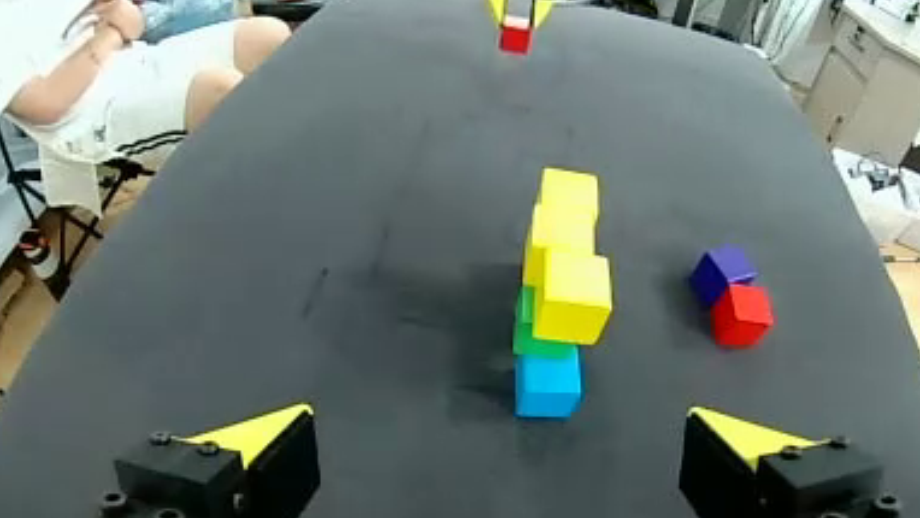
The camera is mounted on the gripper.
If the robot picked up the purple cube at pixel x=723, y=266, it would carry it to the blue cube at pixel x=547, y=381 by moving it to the left in the frame.
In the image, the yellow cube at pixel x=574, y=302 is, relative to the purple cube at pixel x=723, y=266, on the left.
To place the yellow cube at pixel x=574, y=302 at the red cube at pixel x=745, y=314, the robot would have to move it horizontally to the right in the image.
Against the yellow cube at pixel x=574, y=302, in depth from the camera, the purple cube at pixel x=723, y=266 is farther.
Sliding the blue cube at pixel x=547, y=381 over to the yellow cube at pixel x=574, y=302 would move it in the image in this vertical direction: up.
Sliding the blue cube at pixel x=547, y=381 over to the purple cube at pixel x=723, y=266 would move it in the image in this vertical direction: up.
